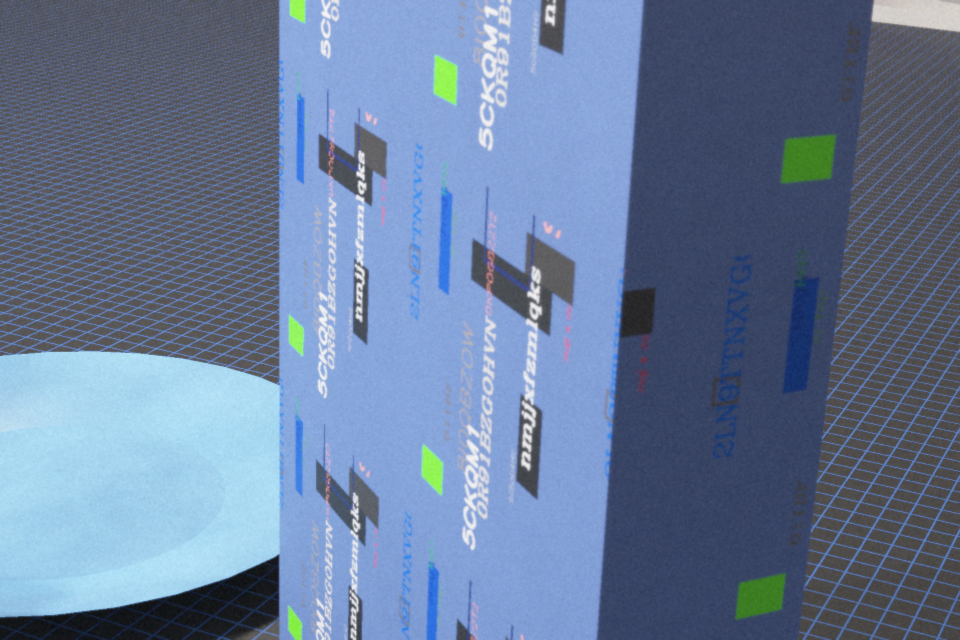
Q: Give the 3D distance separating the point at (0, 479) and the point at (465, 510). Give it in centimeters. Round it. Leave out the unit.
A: 33
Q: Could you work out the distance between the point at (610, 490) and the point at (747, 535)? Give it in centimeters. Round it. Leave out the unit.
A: 4
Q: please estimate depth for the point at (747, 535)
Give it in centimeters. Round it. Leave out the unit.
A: 38
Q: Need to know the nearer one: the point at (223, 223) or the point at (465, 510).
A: point at (465, 510)
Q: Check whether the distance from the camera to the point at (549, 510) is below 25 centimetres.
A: No
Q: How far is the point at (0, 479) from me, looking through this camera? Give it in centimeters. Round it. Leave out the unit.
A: 70
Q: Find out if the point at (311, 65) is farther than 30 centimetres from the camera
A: Yes
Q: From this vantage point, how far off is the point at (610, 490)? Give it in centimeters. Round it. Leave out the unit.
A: 36
